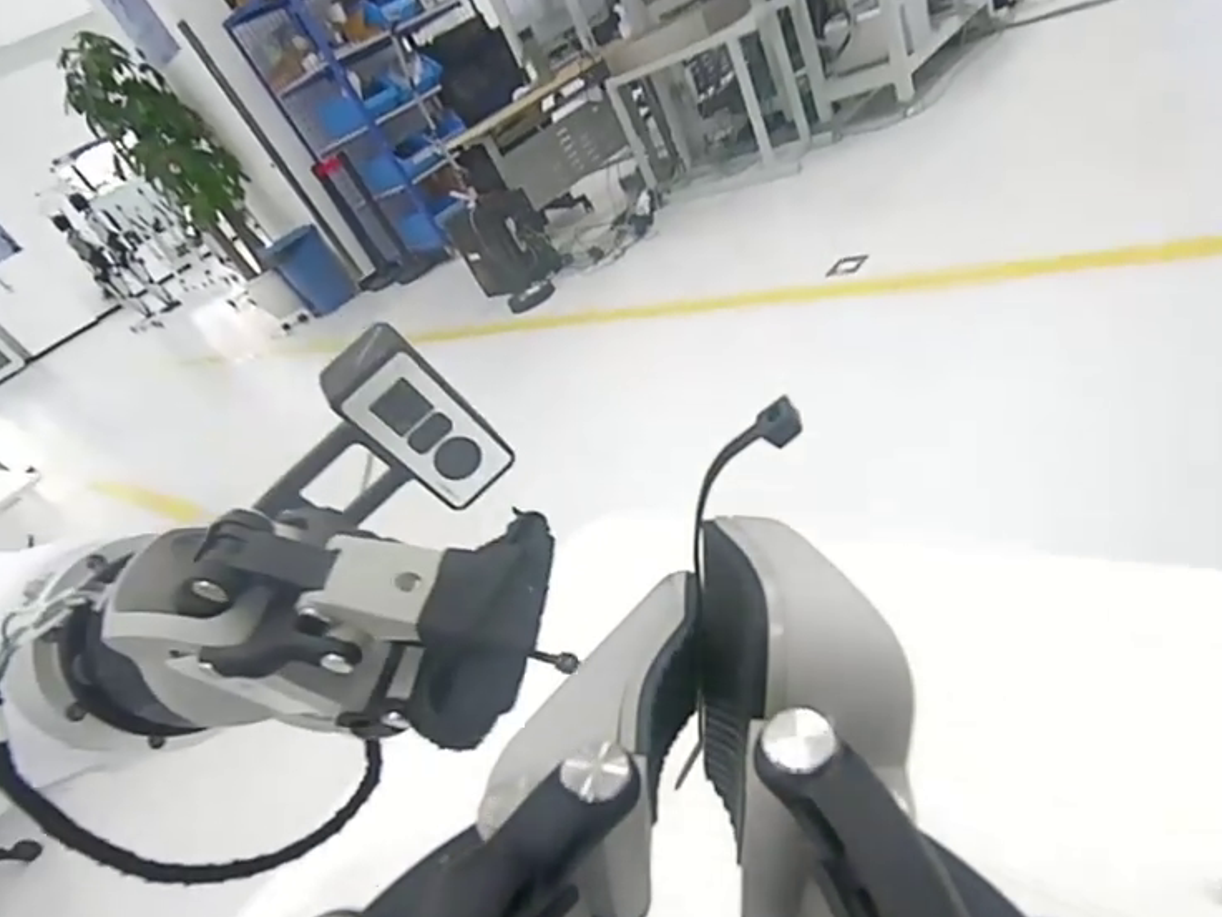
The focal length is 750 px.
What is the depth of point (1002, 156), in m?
2.645
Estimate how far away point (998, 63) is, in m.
3.386
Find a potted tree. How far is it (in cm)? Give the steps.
Position in the image: (125, 100)
Edges: (143, 178), (201, 119)
Span in pixels = √((201 − 143)² + (178 − 119)²) = 83 px
Real span ≈ 51.8 cm
Depth = focal length × real span / span in pixels = 750 × 51.8 / 83 = 468.1 cm
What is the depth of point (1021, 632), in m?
0.430
